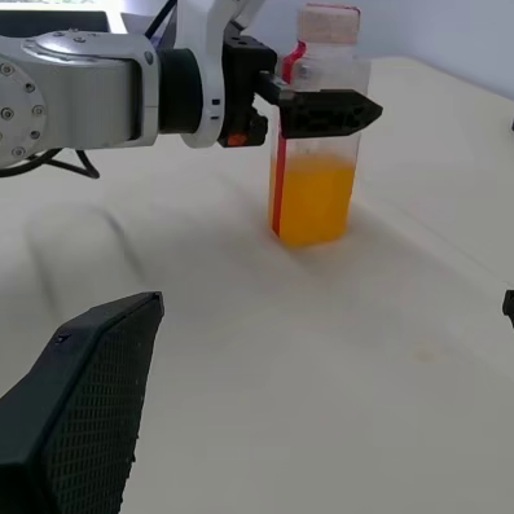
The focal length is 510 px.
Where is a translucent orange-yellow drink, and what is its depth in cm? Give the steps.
Pixel: (311, 189)
Edge pixels: (271, 199), (350, 199)
Size in the image = 350 - 271 = 79 px
Actual size ≈ 5.5 cm
Depth = focal length · actual size / size in the image = 510 · 5.5 / 79 = 35.5 cm
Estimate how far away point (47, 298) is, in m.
0.300
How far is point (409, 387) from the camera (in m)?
0.268
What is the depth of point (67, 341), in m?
0.073
